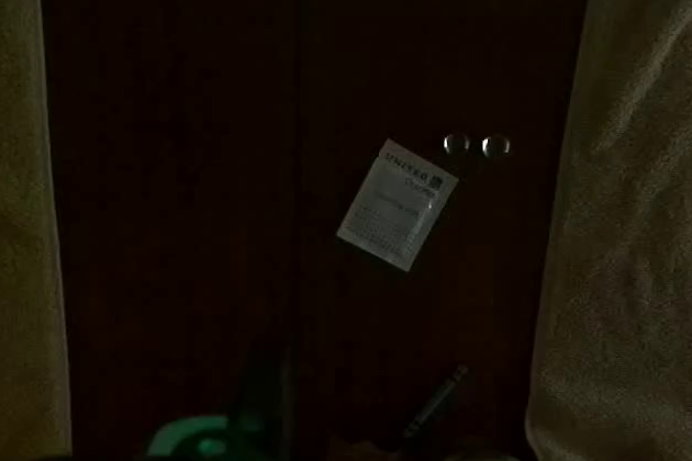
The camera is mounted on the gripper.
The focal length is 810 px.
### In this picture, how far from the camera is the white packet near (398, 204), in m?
About 0.595 meters.

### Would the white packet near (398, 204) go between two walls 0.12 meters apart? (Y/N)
Y

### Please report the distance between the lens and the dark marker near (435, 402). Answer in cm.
The dark marker near (435, 402) sits about 63.5 centimeters away.

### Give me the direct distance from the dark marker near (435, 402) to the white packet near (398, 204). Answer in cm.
About 16.2 centimeters apart.

